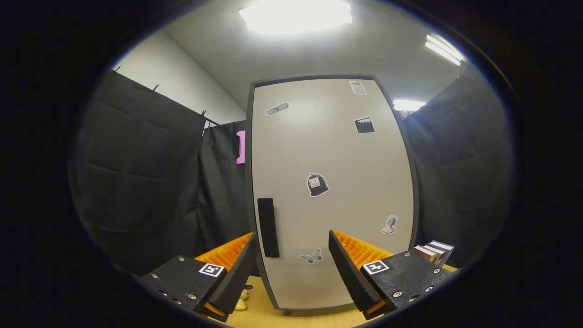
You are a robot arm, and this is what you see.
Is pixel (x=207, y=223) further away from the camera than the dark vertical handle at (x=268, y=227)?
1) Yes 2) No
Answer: 1
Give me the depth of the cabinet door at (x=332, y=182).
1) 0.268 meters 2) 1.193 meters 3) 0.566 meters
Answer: 1
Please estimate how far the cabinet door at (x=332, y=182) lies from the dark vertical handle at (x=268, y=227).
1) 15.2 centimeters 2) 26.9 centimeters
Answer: 1
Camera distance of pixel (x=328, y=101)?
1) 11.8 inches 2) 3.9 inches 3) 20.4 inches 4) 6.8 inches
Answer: 1
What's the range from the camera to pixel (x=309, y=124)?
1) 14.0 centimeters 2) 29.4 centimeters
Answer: 2
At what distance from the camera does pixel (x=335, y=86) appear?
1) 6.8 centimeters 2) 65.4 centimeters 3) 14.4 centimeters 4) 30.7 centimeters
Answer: 4
